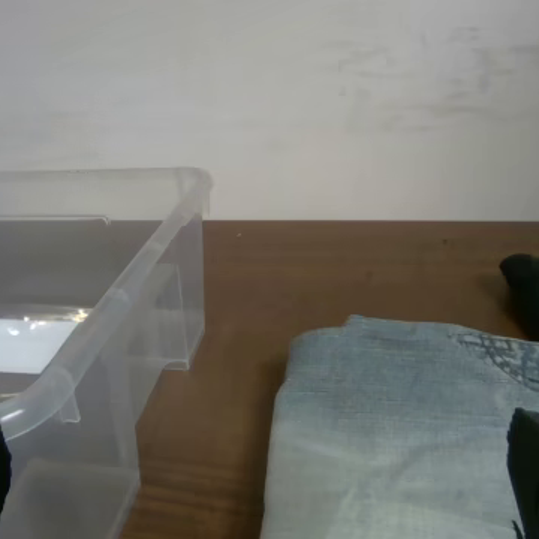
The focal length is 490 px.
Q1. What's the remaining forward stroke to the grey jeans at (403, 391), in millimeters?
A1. Something like 149 mm.

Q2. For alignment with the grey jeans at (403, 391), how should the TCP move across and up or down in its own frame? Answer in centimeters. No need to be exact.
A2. Move the gripper 9 cm to the right and 11 cm down.

